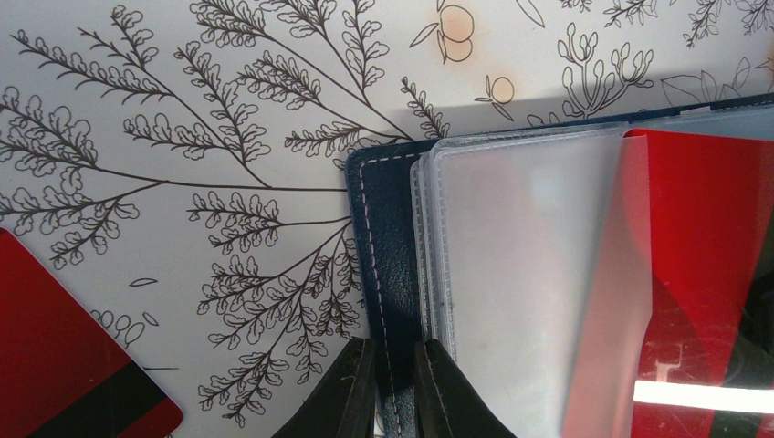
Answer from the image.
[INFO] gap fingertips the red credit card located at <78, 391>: 2.6 in
